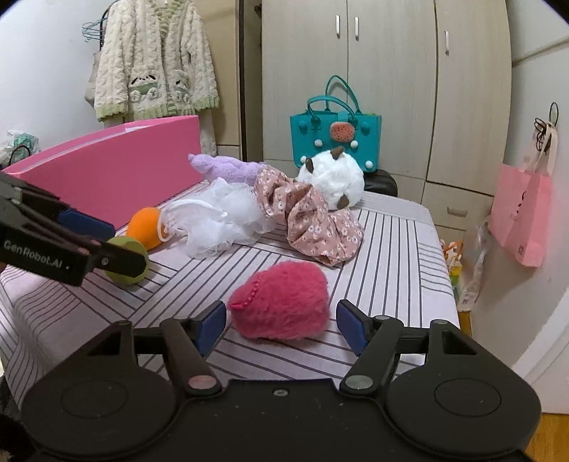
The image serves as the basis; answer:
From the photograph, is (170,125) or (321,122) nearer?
(170,125)

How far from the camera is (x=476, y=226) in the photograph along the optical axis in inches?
35.65

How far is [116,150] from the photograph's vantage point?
24.3cm

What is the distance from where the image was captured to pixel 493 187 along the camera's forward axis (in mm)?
826

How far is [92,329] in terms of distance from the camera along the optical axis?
0.150 meters

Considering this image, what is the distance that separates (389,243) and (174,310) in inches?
8.32

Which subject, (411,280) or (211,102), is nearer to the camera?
(411,280)

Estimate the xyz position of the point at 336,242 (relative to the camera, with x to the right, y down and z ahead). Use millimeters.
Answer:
(47, -4, 216)

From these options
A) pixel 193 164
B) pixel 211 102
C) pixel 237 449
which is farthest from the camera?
pixel 211 102

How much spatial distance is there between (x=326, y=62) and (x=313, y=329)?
102.8cm

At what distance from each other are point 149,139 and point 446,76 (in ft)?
3.345

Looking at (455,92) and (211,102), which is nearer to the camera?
(455,92)

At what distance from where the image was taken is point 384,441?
0.037 m

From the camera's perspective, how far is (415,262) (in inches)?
8.97

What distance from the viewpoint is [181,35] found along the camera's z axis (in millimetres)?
819

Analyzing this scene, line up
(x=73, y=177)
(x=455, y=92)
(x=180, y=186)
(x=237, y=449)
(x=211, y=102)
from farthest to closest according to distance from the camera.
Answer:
(x=211, y=102), (x=455, y=92), (x=180, y=186), (x=73, y=177), (x=237, y=449)

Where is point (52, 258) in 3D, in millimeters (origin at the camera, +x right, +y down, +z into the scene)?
(-109, 6, 92)

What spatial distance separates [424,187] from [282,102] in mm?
677

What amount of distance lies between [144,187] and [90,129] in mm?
1379

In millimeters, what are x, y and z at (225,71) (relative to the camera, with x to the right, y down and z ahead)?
(-257, -832, 1042)

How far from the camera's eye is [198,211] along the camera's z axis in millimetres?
222

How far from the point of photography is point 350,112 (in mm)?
707

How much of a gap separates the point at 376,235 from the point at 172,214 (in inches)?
8.11
